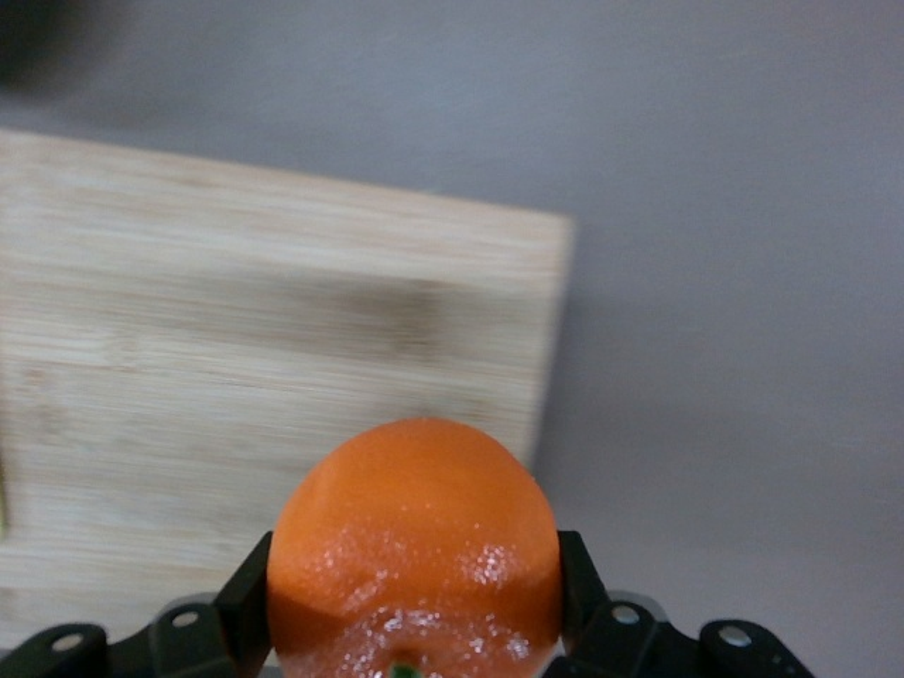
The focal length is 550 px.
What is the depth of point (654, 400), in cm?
26.1
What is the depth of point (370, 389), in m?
0.240
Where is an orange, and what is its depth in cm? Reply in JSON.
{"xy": [413, 565], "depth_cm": 10.8}
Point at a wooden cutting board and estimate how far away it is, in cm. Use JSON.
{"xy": [212, 321], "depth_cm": 22.8}
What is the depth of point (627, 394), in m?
0.260
